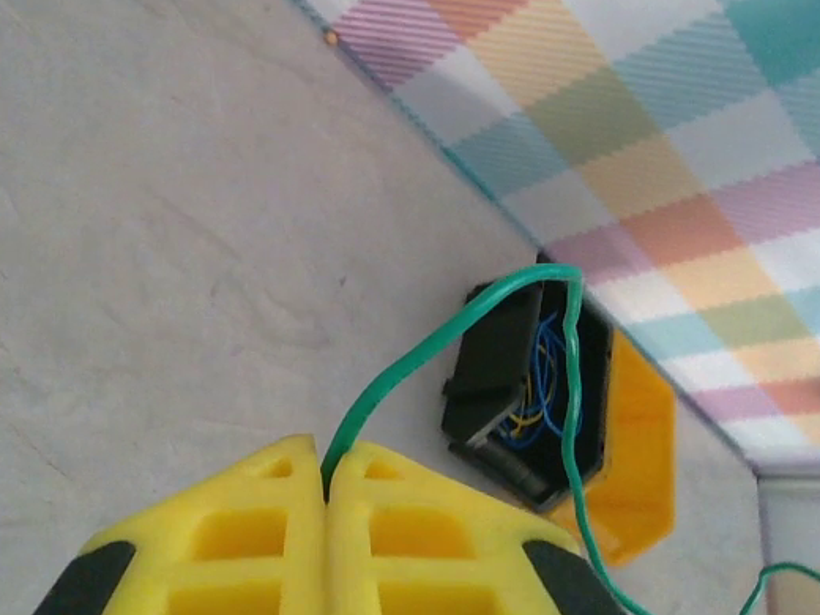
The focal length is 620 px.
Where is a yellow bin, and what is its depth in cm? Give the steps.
Pixel: (629, 497)
Endpoints: (629, 341), (629, 560)
Span in pixels = 560 − 341 = 219 px
Real span ≈ 19.6 cm
Distance = focal length × real span / span in pixels = 620 × 19.6 / 219 = 55.5 cm
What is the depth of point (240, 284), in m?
0.422
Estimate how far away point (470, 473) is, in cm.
51.6
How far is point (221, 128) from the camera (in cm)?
44.9
